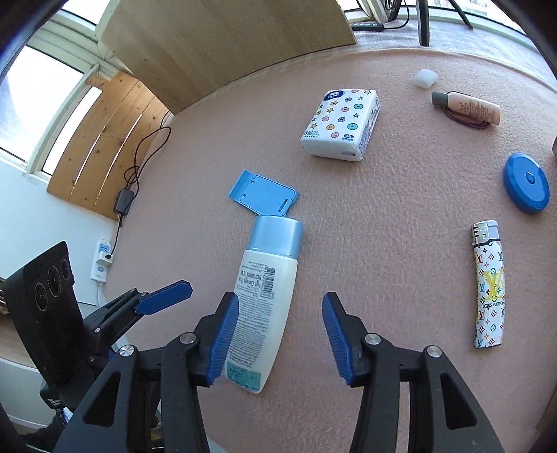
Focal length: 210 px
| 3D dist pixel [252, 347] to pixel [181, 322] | 5.3 in |
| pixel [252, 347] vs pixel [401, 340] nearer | Pixel [401, 340] |
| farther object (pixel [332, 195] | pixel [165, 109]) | Pixel [165, 109] |
